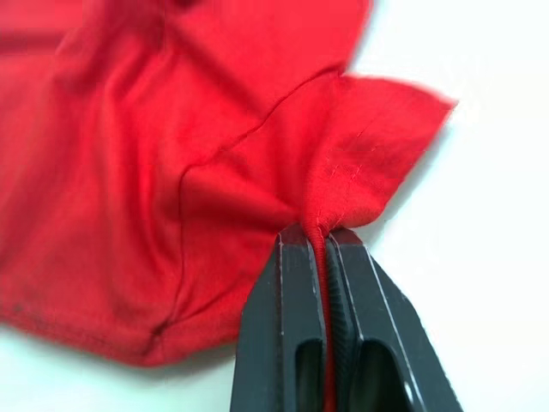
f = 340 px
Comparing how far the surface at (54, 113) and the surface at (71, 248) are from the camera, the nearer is the surface at (71, 248).
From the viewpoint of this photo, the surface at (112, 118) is 137 millimetres away.
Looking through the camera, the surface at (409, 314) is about 62 millimetres away.
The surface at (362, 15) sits 141 millimetres from the camera.
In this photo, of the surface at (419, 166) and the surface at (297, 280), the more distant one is the surface at (419, 166).
